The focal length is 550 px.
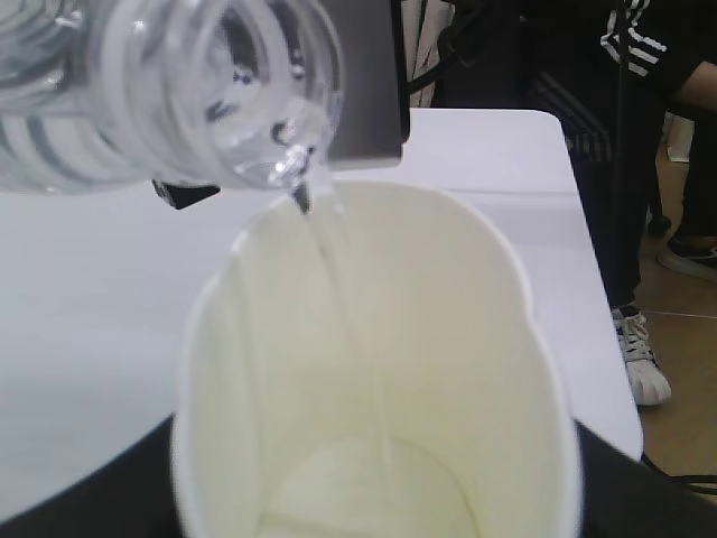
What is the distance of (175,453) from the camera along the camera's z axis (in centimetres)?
8.1

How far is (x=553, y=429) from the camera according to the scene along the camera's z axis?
0.283 feet

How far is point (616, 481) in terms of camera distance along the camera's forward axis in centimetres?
7.2

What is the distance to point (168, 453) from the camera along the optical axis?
0.265 ft

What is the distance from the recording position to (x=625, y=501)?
0.067 m

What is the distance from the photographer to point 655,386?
1.047 meters

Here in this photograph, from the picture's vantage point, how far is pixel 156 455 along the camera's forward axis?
0.080m
